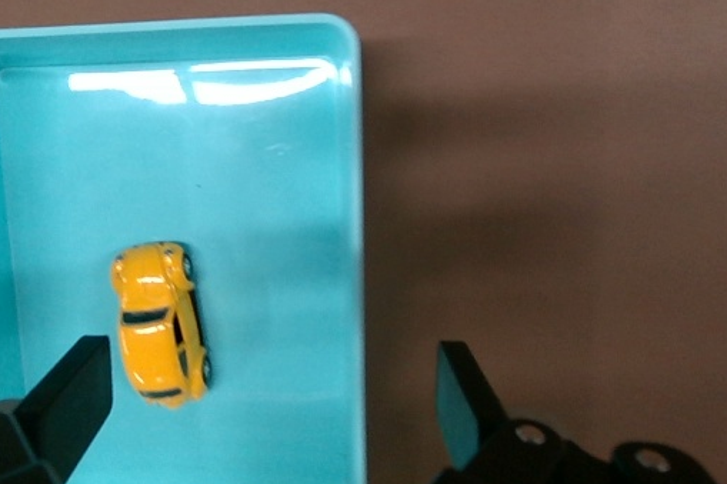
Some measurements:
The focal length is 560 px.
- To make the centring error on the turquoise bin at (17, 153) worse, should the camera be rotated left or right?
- right
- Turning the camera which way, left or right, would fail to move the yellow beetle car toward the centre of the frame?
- right
